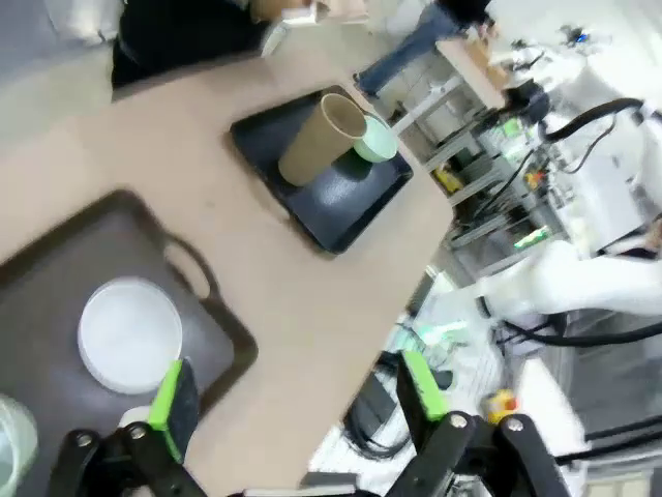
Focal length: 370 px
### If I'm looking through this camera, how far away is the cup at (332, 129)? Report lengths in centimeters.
51.8

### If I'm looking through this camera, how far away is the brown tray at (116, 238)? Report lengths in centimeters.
43.0

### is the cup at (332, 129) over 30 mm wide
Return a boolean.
true

